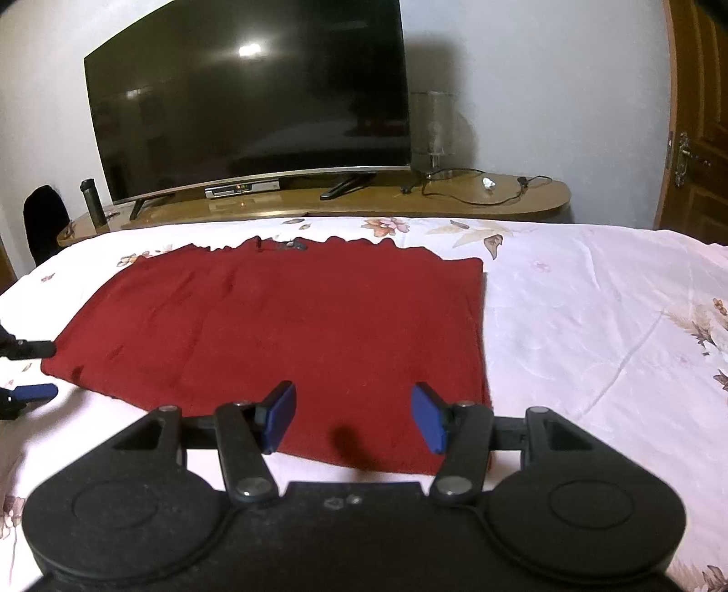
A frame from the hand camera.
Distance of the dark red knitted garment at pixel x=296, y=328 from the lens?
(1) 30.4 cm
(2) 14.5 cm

(1) 30.4 cm

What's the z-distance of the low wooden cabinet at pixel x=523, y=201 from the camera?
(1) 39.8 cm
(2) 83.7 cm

(2) 83.7 cm

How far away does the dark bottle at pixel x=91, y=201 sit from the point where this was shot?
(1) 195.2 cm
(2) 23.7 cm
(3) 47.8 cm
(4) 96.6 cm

(4) 96.6 cm

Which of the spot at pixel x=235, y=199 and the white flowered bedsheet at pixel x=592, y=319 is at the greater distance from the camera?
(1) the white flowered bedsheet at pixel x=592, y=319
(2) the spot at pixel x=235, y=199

(2) the spot at pixel x=235, y=199

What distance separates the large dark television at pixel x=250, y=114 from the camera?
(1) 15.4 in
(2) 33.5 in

(2) 33.5 in

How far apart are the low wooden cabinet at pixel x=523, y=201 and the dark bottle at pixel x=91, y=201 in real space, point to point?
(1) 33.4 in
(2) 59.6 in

(2) 59.6 in

